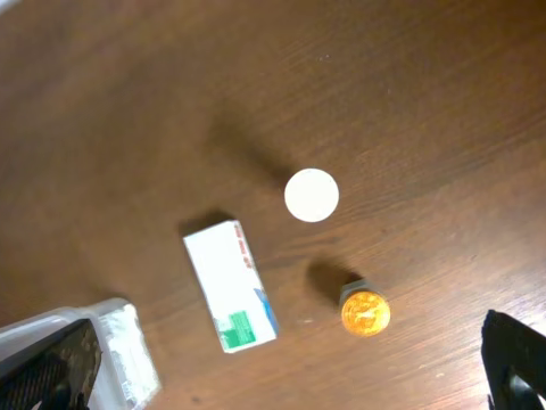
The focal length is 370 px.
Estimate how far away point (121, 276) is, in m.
0.41
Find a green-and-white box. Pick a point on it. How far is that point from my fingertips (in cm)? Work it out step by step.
Where the fingertips would meet: at (274, 339), depth: about 9.5 cm
Green-and-white box: at (218, 252), depth: about 35.9 cm
Forward = object depth - fingertip depth = 35.9 - 9.5 = 26.4 cm
Right of the fingertips: about -5.5 cm
Down from the fingertips: about 1.2 cm
Distance = sqrt(forward^2 + right^2 + down^2) = sqrt(26.4^2 + (-5.5)^2 + 1.2^2) = 27.0 cm
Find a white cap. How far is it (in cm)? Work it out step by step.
Pixel: (313, 189)
Edges: (284, 195), (338, 195)
Size in pixels = 338 - 284 = 54 px
Physical size: about 3.5 cm
Depth = focal length * physical size / size in pixels = 370 * 3.5 / 54 = 24.0 cm
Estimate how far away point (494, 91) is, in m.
0.36
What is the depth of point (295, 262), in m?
0.38
